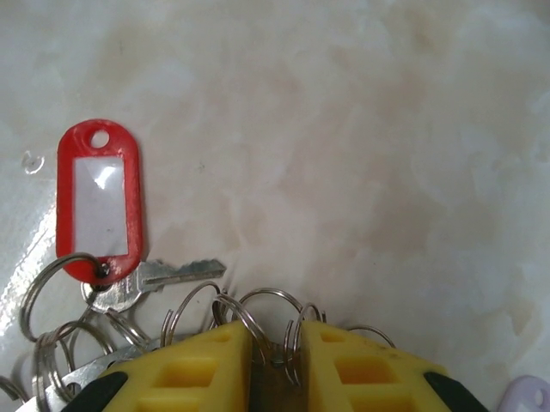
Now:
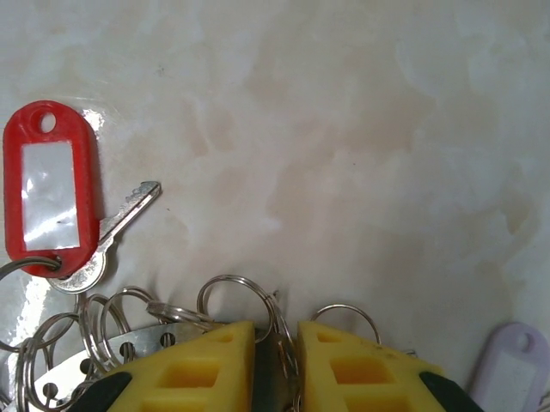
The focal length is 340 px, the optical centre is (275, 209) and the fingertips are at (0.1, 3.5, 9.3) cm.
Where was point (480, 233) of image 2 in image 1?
[489, 333]
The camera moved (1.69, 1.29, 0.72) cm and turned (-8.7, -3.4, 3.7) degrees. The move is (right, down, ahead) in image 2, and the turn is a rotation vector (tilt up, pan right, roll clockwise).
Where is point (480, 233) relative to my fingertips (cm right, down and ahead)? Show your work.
Same point in image 1: (489, 333)
Lens distortion: small
Without the rotation = (489, 333) rotated by (8.7, 3.4, -3.7) degrees = (515, 266)
Disparity in x = 515 - 480 = 35 px
Pixels from centre = 515 - 275 = 240 px
Depth = (focal length × move right - pixels from centre × move ahead) / disparity = (340 × 1.69 - 240 × 0.72) / 35 = (574.6 - 172.8) / 35 = 401.8 / 35 = 11.5 cm
Right of the camera ≈ 7.1 cm
Down from the camera ≈ 0.8 cm
Offset = (right, down, depth) - fingertips = (7.1, 0.8, 11.5) - (0.1, 3.5, 9.3) = (7.0, -2.7, 2.2) cm
Would closing now pinch that exact spot? no
